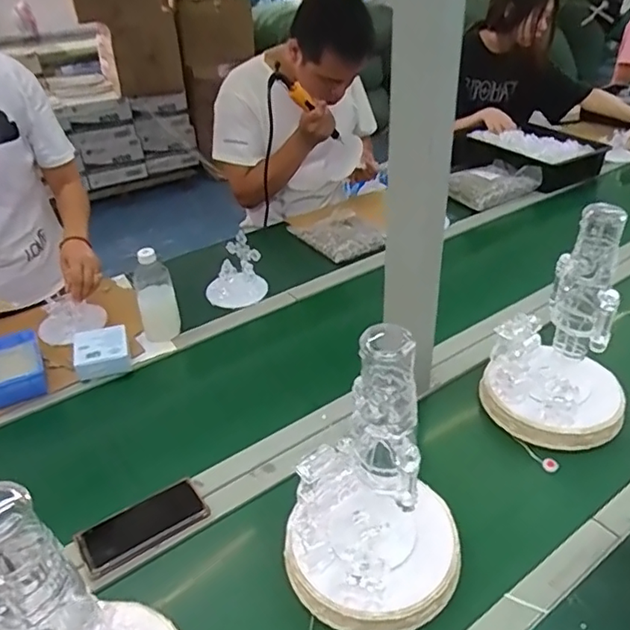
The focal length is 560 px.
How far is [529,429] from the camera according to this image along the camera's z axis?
848 mm

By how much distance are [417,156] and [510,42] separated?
1539 mm

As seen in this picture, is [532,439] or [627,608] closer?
[627,608]

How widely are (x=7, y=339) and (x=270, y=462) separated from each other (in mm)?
548

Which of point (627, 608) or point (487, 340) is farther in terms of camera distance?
point (487, 340)

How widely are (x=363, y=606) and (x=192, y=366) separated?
0.524 metres

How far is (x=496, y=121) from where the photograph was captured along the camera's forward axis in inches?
71.41

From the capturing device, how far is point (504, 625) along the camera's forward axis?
626 millimetres

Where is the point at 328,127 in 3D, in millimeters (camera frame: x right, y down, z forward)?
(33, -448, 1339)

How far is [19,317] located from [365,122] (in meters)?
1.090

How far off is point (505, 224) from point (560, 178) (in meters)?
0.278

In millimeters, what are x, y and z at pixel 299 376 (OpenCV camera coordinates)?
(-28, 112, 1017)

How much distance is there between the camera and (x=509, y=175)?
159.8 centimetres

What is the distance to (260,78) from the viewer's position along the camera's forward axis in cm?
133.1

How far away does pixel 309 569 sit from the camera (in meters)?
0.646

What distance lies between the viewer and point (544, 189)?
1.611m

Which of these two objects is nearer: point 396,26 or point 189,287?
point 396,26

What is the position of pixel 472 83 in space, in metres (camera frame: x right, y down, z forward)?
(0.567, -0.833, 2.025)

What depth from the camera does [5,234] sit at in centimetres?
103.9

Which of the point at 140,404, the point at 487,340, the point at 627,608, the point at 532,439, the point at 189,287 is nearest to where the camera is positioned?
the point at 627,608

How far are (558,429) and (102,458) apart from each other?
689 mm

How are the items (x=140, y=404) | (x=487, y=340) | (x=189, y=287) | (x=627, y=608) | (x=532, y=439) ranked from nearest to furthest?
(x=627, y=608)
(x=532, y=439)
(x=140, y=404)
(x=487, y=340)
(x=189, y=287)

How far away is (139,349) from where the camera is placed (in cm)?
106.0
